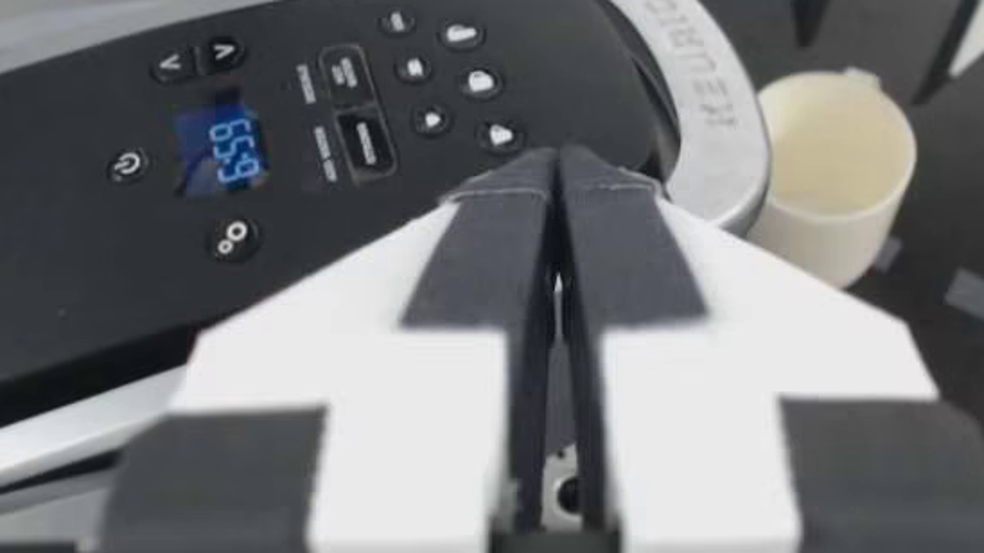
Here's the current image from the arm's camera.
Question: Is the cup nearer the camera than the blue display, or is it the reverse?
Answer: the blue display

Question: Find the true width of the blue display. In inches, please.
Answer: 0.7 inches

